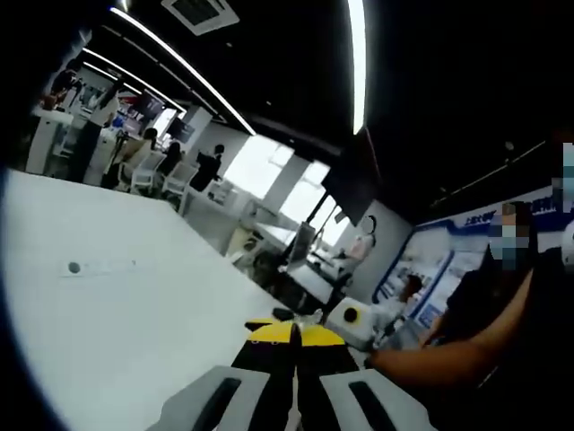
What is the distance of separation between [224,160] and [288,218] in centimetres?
271.2

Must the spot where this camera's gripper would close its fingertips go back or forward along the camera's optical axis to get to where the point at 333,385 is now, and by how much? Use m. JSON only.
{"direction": "back", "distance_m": 0.077}

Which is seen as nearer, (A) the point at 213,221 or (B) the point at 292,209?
(A) the point at 213,221

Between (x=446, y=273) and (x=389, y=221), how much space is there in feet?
8.83

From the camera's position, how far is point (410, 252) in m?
3.46

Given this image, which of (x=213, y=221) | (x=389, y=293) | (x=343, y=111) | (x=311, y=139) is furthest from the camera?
(x=311, y=139)

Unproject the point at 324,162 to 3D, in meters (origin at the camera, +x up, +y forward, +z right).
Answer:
(1.918, 4.740, 0.721)

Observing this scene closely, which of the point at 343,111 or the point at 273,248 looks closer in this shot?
the point at 273,248

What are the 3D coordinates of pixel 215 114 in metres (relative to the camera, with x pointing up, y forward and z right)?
(4.006, 4.985, -2.709)

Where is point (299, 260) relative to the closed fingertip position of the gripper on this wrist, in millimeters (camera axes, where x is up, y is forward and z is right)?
(-90, 891, 14)

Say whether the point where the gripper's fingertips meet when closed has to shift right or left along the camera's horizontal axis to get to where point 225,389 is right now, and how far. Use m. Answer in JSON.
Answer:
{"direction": "left", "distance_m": 0.021}

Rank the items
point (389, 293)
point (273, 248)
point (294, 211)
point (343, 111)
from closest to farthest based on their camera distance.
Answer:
point (273, 248) < point (343, 111) < point (389, 293) < point (294, 211)

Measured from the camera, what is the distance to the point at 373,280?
419.9 centimetres

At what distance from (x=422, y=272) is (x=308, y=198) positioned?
127.28 inches

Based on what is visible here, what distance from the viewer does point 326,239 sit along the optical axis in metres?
4.40

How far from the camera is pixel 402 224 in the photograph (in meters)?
4.23

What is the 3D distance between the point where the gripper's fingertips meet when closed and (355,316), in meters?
0.16

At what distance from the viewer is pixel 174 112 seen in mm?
4381

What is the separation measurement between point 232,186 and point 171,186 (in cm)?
219.0

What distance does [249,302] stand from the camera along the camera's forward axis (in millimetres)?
656

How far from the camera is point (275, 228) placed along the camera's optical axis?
110.02 inches

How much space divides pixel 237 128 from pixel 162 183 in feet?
12.56

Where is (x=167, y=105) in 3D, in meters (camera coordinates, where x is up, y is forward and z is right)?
(4.532, 4.306, -4.550)

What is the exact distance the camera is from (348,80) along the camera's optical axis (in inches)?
70.67

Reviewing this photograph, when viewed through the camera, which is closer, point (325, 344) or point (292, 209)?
point (325, 344)

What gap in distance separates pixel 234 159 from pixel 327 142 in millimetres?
2942

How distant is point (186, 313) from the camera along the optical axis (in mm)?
403
